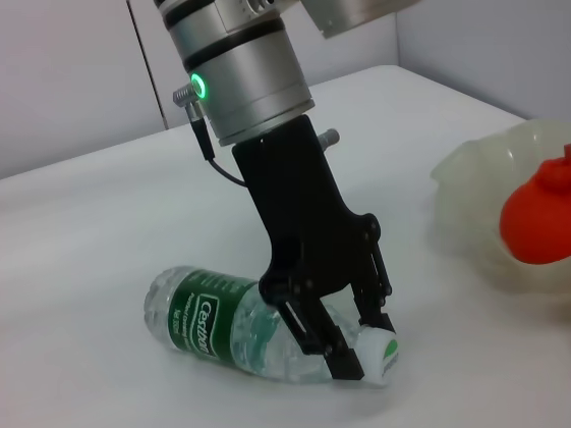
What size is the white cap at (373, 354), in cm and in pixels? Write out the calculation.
Actual size ≈ 3.3 cm
Opposite edges: (365, 382), (382, 329)
Size in pixels = √((382 - 365)² + (382 - 329)²) = 56 px
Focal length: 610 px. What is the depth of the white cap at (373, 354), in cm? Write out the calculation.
Depth = focal length × actual size / size in pixels = 610 × 3.3 / 56 = 35.9 cm
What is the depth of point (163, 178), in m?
0.730
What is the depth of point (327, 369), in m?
0.393
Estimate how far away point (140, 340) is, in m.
0.477
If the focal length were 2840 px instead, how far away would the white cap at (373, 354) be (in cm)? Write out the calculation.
Depth = focal length × actual size / size in pixels = 2840 × 3.3 / 56 = 167.4 cm
